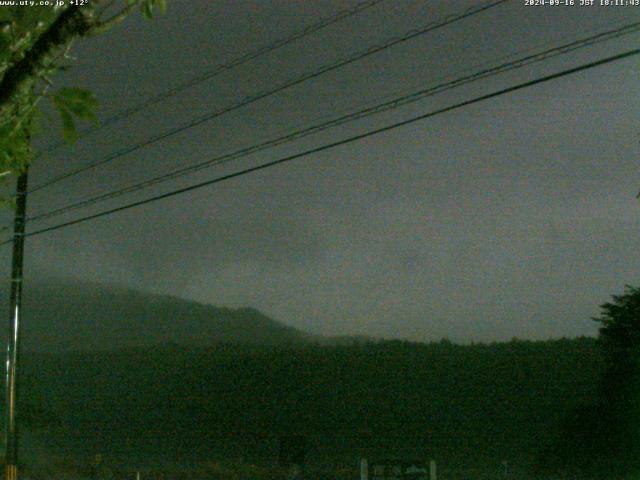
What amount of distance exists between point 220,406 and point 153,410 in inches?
168

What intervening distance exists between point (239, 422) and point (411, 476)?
137 feet

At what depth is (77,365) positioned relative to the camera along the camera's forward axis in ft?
246

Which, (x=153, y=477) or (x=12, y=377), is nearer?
(x=12, y=377)

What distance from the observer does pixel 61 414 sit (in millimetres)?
58469

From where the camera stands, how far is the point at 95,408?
205 feet

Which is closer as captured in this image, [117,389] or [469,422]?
[469,422]

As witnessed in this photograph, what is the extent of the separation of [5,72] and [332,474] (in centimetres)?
2567

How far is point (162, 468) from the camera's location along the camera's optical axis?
39188 millimetres

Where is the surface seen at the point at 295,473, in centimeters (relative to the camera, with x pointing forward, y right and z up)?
(2022, -51, -490)

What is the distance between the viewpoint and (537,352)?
57812 mm

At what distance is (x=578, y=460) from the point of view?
26.4 m

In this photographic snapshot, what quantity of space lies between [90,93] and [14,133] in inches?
68.2

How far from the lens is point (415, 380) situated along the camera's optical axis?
58.6 m

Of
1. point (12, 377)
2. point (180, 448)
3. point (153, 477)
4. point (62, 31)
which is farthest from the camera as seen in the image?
point (180, 448)

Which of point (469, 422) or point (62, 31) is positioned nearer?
point (62, 31)

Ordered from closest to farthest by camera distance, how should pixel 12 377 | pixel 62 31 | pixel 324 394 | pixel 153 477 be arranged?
pixel 62 31, pixel 12 377, pixel 153 477, pixel 324 394

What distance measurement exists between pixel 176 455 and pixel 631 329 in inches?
1056

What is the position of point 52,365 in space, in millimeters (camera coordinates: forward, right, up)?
(73812, -20473, -9605)

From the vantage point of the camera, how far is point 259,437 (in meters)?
51.1

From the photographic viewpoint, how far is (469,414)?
51.2 metres

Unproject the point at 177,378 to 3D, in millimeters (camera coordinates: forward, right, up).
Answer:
(69312, -10241, -9954)

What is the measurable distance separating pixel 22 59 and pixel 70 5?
396 mm
